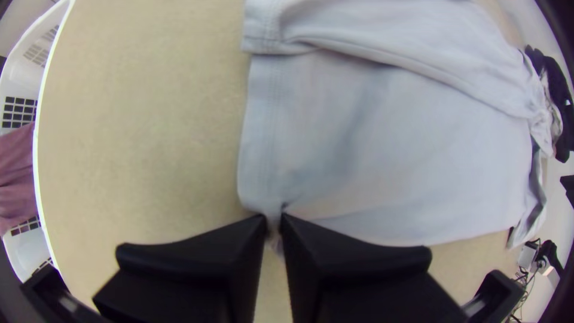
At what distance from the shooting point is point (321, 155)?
0.124 m

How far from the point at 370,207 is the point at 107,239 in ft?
0.669

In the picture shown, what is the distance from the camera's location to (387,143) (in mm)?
124

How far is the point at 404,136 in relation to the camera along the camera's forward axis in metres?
0.124

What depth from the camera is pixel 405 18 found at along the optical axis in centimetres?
11.4

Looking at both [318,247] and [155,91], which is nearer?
[318,247]

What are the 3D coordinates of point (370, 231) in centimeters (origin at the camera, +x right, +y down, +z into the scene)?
(7.0, 4.7, 13.1)

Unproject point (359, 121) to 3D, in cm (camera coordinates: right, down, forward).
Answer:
(5.6, -2.8, 12.3)

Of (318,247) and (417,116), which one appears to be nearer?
(318,247)

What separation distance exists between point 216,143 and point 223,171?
0.057 ft

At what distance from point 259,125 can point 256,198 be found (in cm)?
4.4

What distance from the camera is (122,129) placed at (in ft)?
0.377

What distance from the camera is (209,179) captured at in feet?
0.396

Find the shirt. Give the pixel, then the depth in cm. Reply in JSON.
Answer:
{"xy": [382, 149], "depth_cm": 12.4}

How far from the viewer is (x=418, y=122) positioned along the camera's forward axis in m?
0.123

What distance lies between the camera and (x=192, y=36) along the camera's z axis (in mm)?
112

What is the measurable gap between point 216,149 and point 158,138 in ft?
0.133
